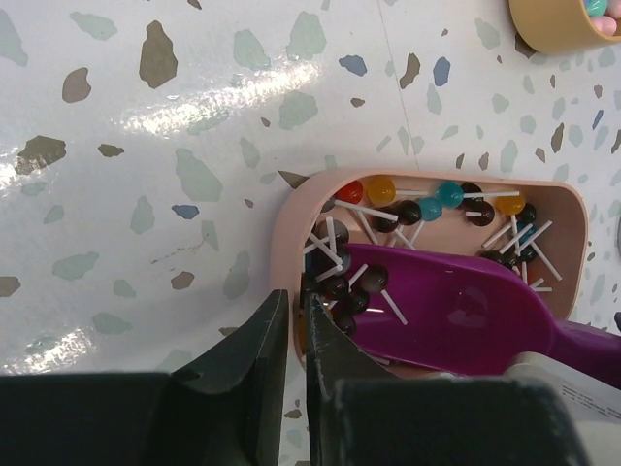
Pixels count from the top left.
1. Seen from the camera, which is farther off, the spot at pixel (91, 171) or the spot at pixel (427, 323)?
spot at pixel (427, 323)
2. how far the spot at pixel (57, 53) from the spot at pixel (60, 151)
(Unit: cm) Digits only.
3.5
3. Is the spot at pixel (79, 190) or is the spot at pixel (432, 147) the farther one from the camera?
spot at pixel (432, 147)
